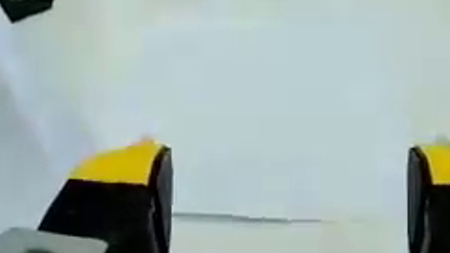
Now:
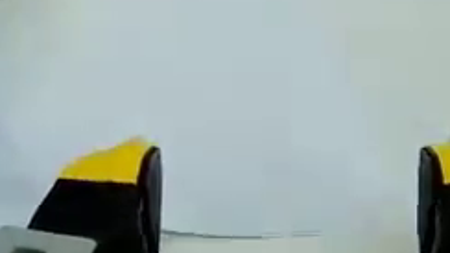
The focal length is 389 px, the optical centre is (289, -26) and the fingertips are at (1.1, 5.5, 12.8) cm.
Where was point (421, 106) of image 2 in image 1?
[436, 119]
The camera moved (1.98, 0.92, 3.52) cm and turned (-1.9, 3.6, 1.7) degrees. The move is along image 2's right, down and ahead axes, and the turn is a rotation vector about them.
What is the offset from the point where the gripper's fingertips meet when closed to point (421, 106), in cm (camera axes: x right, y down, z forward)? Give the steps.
Same point in image 1: (436, 119)
Lens distortion: too large to triangulate
Depth by eye ≈ 19.0 cm
Right of the camera ≈ 7.0 cm
Down from the camera ≈ 7.0 cm
Offset = (right, down, depth) - fingertips = (7.0, 7.0, 19.0) - (1.1, 5.5, 12.8) = (5.9, 1.5, 6.2) cm
Between the fingers? no
